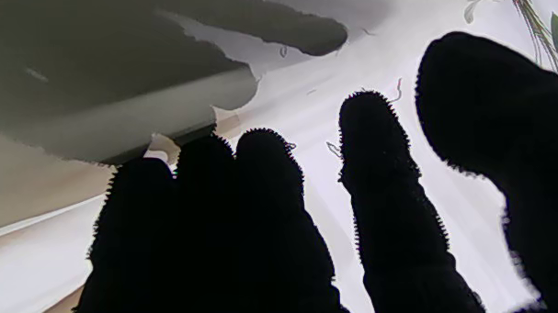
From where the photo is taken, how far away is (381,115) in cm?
12.3

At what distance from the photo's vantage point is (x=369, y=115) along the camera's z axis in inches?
4.81

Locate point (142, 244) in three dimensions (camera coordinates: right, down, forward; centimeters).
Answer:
(-2.6, 1.7, 9.9)

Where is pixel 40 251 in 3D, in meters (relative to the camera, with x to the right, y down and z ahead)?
(-0.170, 0.067, 0.376)

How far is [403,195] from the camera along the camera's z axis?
0.114 m

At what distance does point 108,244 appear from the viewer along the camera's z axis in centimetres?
10.1

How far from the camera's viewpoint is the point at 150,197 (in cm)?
10.7

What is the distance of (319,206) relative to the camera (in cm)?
51.3

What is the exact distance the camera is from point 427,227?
0.112 metres

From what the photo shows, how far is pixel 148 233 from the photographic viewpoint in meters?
0.101

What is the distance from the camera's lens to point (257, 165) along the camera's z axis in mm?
115
